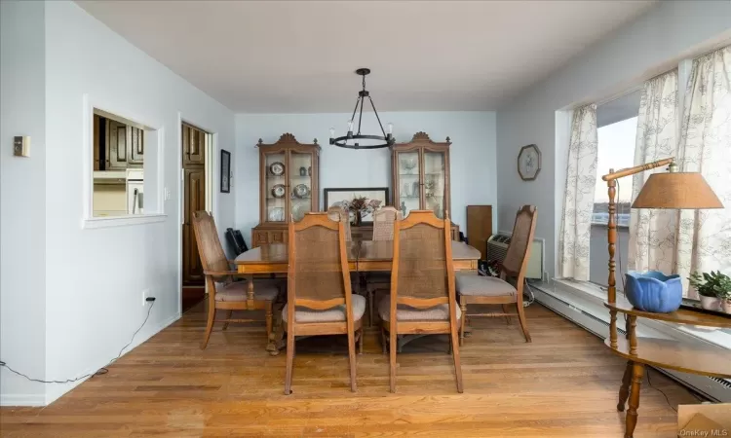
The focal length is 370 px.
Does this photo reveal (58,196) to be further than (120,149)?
No

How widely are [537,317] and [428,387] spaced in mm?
1766

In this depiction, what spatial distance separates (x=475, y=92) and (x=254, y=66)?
7.84ft

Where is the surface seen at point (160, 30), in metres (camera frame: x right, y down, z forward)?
(-1.43, -1.32, 2.57)

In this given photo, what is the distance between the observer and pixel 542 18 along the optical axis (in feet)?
8.05

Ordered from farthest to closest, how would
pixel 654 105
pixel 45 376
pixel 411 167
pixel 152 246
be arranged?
pixel 411 167, pixel 152 246, pixel 654 105, pixel 45 376

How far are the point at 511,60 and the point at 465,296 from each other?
6.84 feet

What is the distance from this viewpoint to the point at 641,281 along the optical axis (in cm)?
156

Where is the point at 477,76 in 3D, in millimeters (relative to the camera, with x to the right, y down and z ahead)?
(1090, -1395, 3586)

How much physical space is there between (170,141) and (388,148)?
2625 mm

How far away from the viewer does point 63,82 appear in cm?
211

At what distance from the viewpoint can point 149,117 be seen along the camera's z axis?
2.98 meters

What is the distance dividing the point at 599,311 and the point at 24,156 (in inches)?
157

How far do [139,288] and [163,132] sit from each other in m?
1.32

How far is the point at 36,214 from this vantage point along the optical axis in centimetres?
199

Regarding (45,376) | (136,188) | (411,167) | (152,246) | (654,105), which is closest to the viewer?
(45,376)

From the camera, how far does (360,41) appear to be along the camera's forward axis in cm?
274

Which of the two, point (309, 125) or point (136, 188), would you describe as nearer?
point (136, 188)

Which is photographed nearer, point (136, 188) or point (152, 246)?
point (152, 246)

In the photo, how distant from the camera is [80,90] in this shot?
224cm

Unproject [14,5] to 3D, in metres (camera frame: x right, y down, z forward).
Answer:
(-1.90, -1.16, 1.98)

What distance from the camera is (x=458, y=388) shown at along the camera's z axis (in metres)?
2.05

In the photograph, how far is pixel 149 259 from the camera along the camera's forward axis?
299cm
